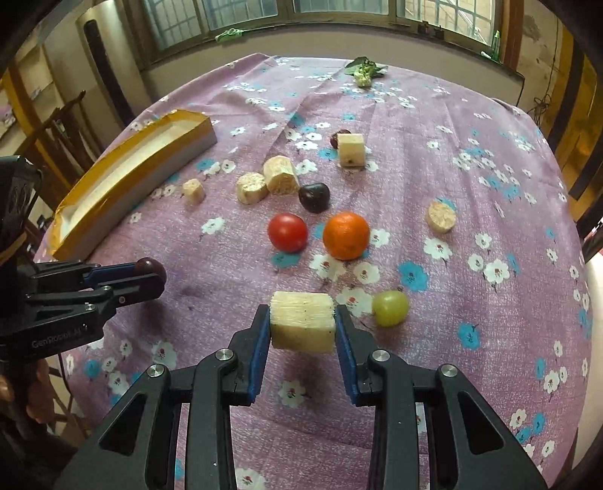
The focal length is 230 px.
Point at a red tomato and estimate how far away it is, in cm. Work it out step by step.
Location: (287, 232)
Edges: (267, 228), (308, 237)
Span in the image = sqrt((308 - 267)**2 + (237 - 228)**2) = 42 px
Physical span ~ 3.2 cm
Distance = focal length * physical span / span in the image = 230 * 3.2 / 42 = 17.5 cm
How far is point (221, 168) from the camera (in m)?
0.251
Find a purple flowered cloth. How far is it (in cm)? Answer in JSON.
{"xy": [471, 189], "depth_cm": 20.5}
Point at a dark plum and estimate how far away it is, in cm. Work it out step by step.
Location: (314, 197)
Edges: (299, 201), (330, 196)
Span in the image = sqrt((330 - 299)**2 + (201 - 196)**2) = 31 px
Physical span ~ 2.7 cm
Distance = focal length * physical span / span in the image = 230 * 2.7 / 31 = 20.0 cm
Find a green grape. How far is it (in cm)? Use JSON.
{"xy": [390, 307], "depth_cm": 13.9}
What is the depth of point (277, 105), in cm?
34.3
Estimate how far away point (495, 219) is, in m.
0.180
